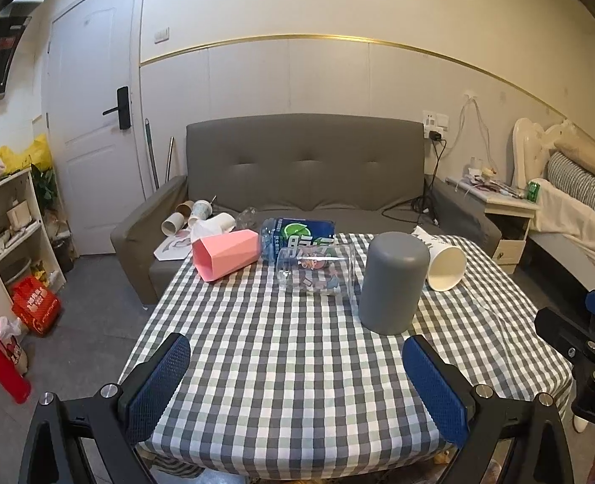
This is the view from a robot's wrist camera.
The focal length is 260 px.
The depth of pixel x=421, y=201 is 115.0 cm.
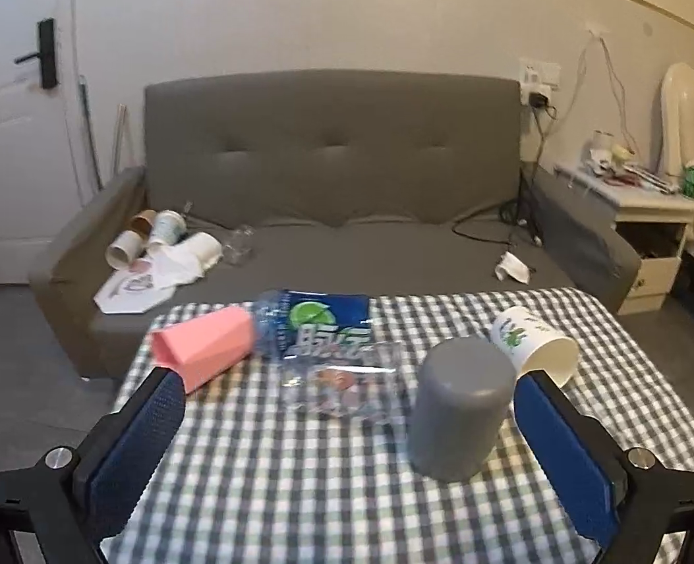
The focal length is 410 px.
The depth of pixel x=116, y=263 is 91.8 cm.
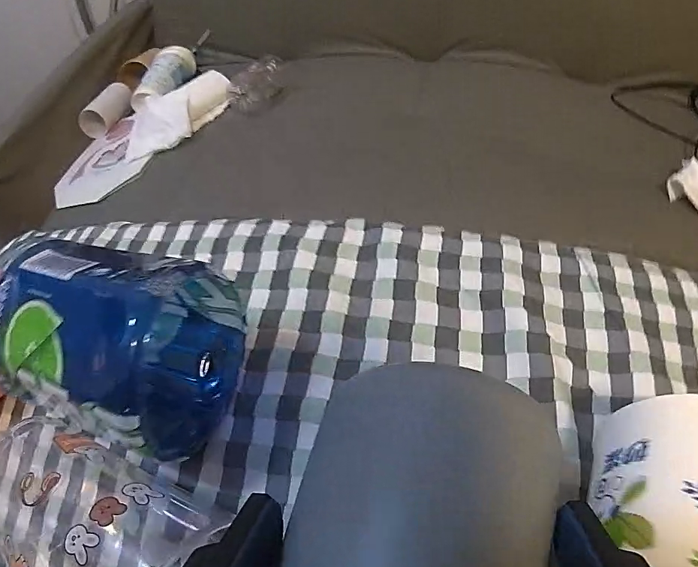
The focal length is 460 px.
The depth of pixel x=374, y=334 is 18.0 cm.
